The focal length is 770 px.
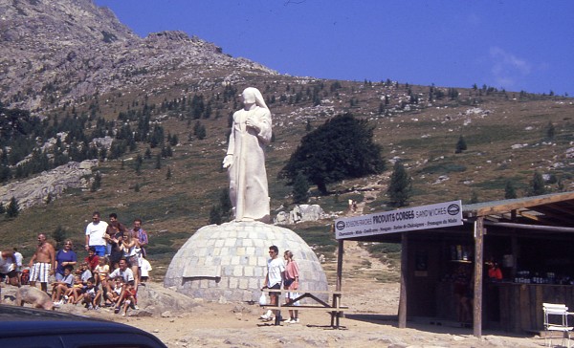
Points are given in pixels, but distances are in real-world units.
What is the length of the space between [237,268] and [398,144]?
193ft

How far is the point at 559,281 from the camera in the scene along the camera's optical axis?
16656 mm

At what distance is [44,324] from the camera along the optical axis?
2.61m

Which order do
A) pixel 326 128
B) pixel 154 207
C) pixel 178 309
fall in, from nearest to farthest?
1. pixel 178 309
2. pixel 154 207
3. pixel 326 128

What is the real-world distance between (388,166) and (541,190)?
23.8 meters

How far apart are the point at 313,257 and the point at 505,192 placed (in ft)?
95.1

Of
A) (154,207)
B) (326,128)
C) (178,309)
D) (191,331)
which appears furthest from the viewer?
(326,128)

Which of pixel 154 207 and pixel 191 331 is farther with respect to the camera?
pixel 154 207

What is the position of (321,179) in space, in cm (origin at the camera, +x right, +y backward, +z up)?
(291, -6400, -44)

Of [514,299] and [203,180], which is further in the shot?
[203,180]

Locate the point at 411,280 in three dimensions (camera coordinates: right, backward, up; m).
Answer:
(3.19, -19.62, -2.73)

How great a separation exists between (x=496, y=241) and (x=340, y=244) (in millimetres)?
3902

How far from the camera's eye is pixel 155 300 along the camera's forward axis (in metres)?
17.3

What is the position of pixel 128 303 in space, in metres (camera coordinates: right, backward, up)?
(-3.36, -16.28, -2.75)

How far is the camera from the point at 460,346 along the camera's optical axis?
13.2m

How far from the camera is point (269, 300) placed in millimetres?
18750

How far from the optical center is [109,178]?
7150 cm

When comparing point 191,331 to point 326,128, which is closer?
point 191,331

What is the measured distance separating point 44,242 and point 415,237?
8.83 m

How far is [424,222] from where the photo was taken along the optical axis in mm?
15031

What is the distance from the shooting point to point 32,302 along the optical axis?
37.6 feet

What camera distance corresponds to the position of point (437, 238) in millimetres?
19328

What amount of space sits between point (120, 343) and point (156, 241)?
140 feet
